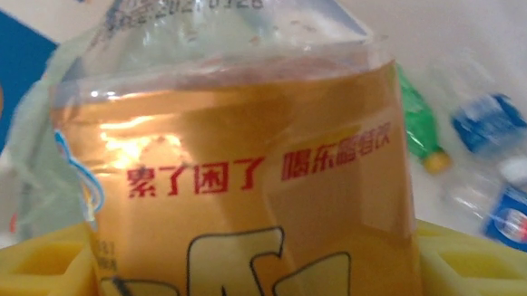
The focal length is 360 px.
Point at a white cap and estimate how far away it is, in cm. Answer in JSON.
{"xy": [520, 171], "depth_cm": 34.9}
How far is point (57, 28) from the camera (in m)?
0.734
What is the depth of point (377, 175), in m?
0.065
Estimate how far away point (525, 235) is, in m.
0.318
